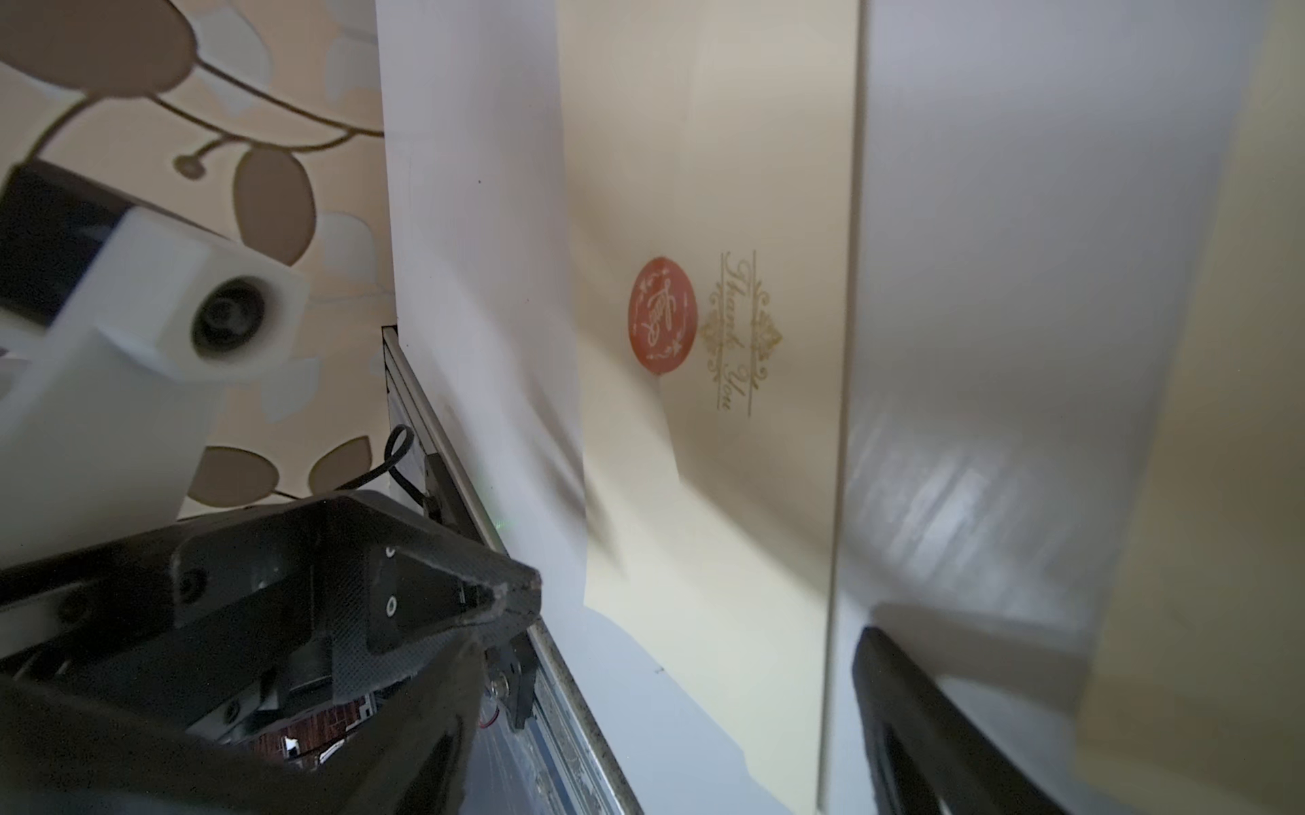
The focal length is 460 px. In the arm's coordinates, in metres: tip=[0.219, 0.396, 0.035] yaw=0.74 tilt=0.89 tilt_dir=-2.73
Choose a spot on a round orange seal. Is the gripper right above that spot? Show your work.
Round orange seal: pixel (663, 303)
Going straight down, the gripper lands at: (766, 594)
Error right in the image ~ -0.039 m
Error up in the image ~ 0.067 m
Image right, in the arm's axes = (cos(yaw), sin(yaw)) = (cos(0.74), sin(0.74)) = (0.738, 0.674)
Image up, in the arm's axes = (-sin(yaw), cos(yaw)) = (-0.674, 0.738)
Move = error right * image right + error up * image up = -0.039 * (0.738, 0.674) + 0.067 * (-0.674, 0.738) = (-0.074, 0.023) m
New position = tip + move = (0.219, 0.396) + (-0.074, 0.023) = (0.145, 0.419) m
Distance to move = sqrt((-0.074)**2 + 0.023**2) = 0.077 m
Lined up (within 0.02 m)? 0.077 >= 0.02, so no
